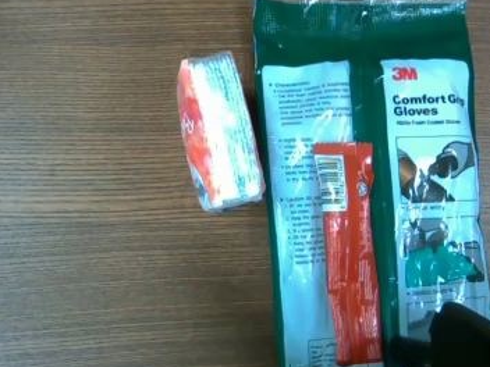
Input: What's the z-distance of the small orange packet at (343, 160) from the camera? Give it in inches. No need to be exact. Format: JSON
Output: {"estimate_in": 10}
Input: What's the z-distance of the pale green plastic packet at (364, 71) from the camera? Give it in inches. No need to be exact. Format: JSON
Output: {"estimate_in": 10}
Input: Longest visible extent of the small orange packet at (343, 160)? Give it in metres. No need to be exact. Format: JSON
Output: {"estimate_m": 0.12}
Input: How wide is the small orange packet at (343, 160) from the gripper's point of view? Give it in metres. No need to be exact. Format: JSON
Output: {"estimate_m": 0.03}
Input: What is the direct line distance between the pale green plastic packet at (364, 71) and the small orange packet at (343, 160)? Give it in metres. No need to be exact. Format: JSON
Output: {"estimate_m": 0.06}
